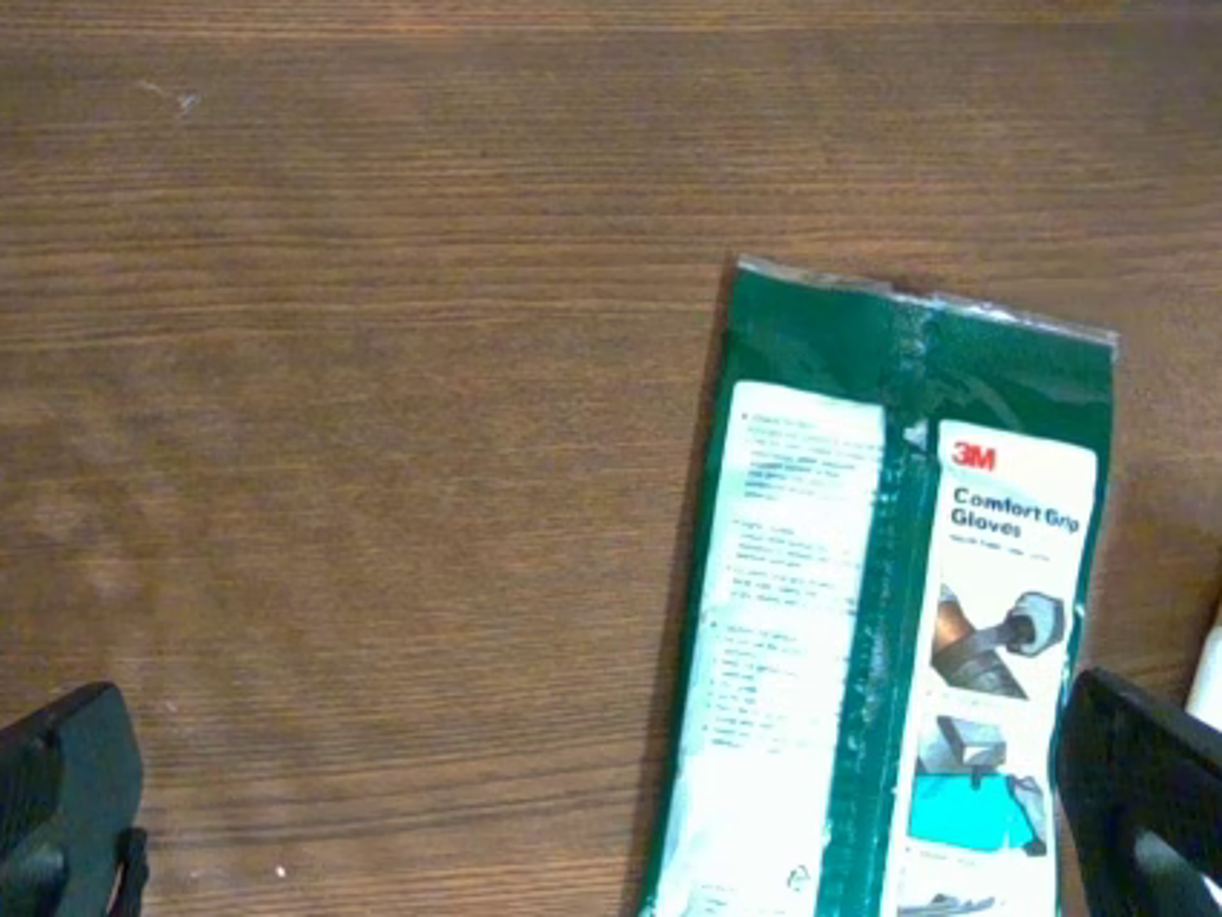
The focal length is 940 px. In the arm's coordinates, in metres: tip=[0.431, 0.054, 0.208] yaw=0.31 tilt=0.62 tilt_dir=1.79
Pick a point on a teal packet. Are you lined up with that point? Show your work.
Teal packet: at (910, 432)
Where the gripper would land if lowered straight down: (560, 609)
Gap right in the picture ~ 0.117 m
Gap up in the picture ~ 0.059 m
Picture right, in the arm's axes = (cos(yaw), sin(yaw)) = (cos(0.31), sin(0.31)) = (0.952, 0.305)
Picture up, in the arm's axes = (-sin(yaw), cos(yaw)) = (-0.305, 0.952)
Move = gap right * picture right + gap up * picture up = 0.117 * (0.952, 0.305) + 0.059 * (-0.305, 0.952) = (0.093, 0.092) m
New position = tip + move = (0.431, 0.054) + (0.093, 0.092) = (0.524, 0.146) m
Length of the move = sqrt(0.093**2 + 0.092**2) = 0.131 m
Lined up (within 0.02 m)? 0.131 >= 0.02, so no
